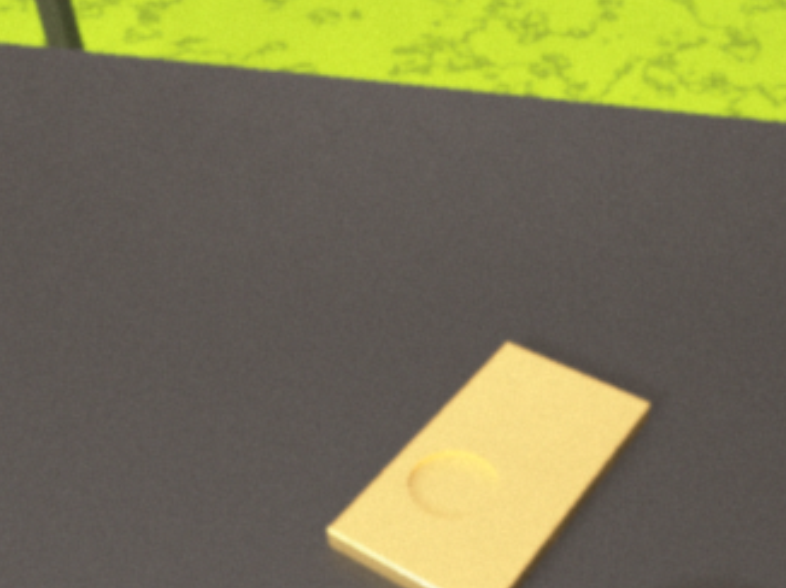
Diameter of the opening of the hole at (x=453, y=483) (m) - 0.041 m
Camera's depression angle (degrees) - 39°
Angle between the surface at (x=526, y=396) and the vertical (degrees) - 90°
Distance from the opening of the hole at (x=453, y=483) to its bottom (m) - 0.003 m
